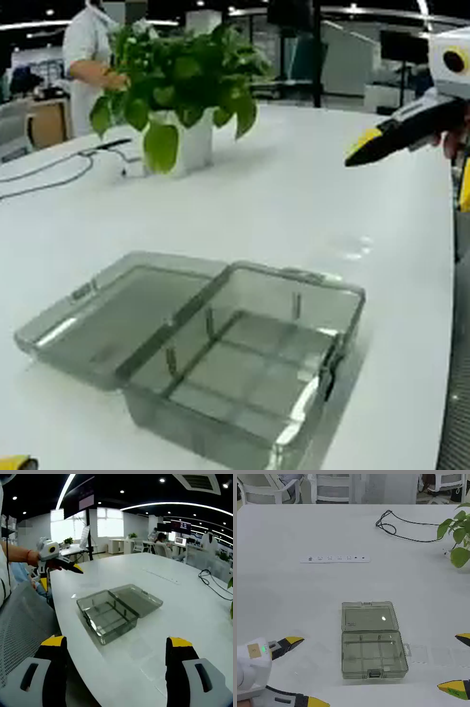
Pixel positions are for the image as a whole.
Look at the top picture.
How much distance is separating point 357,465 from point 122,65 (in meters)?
0.767

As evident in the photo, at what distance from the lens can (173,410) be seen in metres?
0.196

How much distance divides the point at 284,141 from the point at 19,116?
245.4cm

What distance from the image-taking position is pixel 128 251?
47.2 centimetres

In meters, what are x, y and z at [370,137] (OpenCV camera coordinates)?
(0.129, -0.097, 0.365)

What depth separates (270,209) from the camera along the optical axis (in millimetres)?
584

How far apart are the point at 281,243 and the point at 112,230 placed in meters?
0.232

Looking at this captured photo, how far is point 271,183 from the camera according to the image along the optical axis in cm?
70.3

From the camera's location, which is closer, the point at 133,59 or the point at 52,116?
the point at 133,59

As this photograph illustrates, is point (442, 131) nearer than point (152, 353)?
No

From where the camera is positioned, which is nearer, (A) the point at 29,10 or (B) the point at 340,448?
(B) the point at 340,448

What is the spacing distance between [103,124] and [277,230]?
396 millimetres

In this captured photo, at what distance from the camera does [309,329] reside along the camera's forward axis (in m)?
0.319

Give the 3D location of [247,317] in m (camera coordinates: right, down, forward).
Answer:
(0.010, 0.071, 0.340)

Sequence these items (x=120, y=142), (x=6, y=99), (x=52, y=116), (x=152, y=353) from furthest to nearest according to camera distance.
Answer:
(x=52, y=116)
(x=6, y=99)
(x=120, y=142)
(x=152, y=353)

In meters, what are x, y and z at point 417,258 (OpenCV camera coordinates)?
(0.214, 0.024, 0.435)

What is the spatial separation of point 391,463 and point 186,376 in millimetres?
155

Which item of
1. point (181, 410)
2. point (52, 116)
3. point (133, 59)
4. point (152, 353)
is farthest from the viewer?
point (52, 116)

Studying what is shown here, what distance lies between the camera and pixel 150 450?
0.215 meters

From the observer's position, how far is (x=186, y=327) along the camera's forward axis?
285 mm

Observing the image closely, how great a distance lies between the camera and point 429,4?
15.396 ft

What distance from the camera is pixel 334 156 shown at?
2.960ft

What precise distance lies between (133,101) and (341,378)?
606mm
